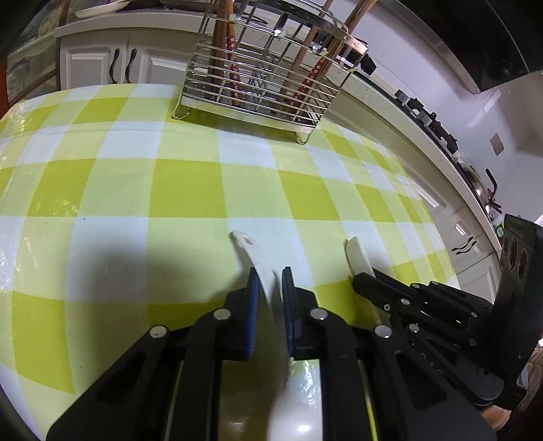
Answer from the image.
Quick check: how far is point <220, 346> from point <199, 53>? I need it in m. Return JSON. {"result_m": 0.212}
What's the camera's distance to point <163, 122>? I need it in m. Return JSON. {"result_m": 0.174}
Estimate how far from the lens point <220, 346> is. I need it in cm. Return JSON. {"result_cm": 6.5}
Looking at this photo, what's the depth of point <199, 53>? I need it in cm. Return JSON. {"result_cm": 13.3}
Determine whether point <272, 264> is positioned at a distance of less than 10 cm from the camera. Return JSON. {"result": false}
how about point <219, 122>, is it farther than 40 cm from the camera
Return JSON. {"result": false}
